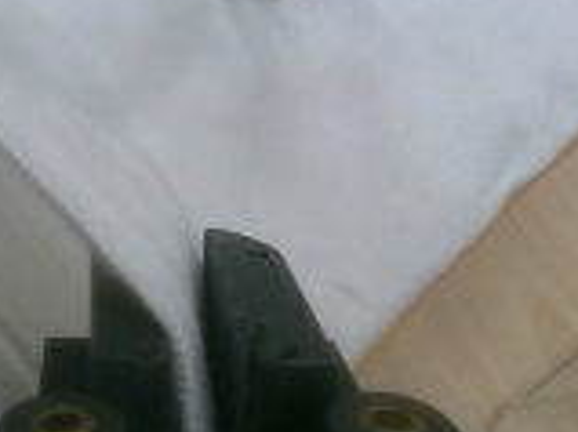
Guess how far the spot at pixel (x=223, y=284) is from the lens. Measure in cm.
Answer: Depth: 9.1 centimetres.
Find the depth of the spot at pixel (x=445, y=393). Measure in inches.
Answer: Somewhere near 8.3 inches.
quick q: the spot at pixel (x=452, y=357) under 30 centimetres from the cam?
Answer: yes
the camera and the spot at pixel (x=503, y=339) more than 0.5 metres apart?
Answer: no
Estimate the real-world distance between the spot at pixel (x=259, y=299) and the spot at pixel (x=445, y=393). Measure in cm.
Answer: ~13.5 centimetres
